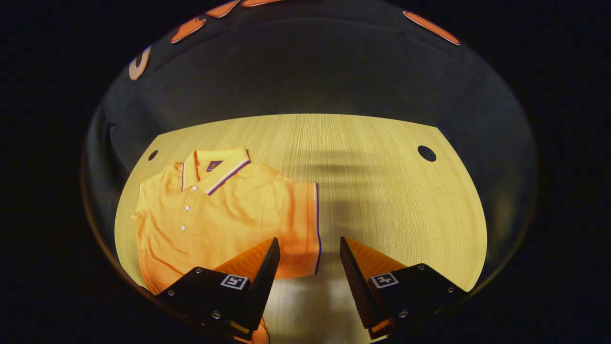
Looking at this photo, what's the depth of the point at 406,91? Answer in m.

The depth is 0.256 meters.

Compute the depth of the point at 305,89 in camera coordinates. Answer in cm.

30.8 centimeters from the camera.

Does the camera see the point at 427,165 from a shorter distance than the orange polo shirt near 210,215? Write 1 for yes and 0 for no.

0

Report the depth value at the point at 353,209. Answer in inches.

The camera is 8.1 inches from the point at 353,209.

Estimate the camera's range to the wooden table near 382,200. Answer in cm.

Roughly 21.1 centimeters from the viewpoint.

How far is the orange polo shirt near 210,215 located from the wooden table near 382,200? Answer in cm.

It comes to 27.2 centimeters.

